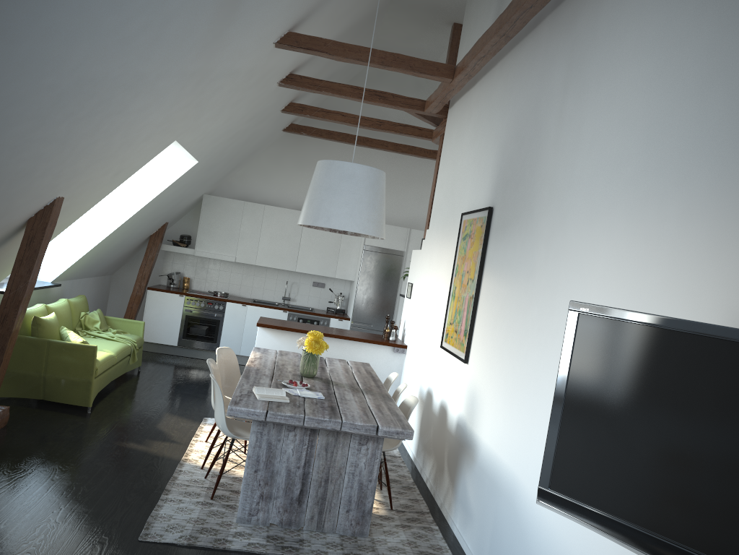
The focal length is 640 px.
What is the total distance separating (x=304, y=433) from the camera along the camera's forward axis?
4.03m

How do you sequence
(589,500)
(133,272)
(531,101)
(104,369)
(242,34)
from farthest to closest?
1. (133,272)
2. (104,369)
3. (242,34)
4. (531,101)
5. (589,500)

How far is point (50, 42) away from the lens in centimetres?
305

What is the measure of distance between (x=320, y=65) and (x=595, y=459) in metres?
6.66

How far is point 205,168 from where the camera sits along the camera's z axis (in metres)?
7.97

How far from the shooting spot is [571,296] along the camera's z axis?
322 centimetres

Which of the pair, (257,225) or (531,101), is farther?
(257,225)

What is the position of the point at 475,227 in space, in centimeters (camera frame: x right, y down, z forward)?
(84, -40, 506)

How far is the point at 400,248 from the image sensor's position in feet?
31.0

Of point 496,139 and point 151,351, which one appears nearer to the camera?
point 496,139

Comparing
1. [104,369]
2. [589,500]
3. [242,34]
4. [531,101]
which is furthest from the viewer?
[104,369]

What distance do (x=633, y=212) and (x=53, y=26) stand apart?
2.74 meters

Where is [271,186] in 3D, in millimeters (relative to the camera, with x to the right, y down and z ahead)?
(-1517, -1405, 9928)

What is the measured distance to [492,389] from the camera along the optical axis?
13.6ft

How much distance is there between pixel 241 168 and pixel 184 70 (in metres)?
5.21

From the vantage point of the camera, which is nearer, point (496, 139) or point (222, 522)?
point (222, 522)

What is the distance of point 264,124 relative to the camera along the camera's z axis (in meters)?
8.25

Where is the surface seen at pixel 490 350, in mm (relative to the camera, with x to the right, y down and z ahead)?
(816, 490, 4322)

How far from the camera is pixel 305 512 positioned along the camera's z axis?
4.05 m

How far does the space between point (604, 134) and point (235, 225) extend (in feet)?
23.1

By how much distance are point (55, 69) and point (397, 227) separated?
6.46 metres

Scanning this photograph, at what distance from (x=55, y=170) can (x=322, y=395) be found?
244 cm

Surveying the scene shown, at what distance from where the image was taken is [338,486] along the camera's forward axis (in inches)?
160
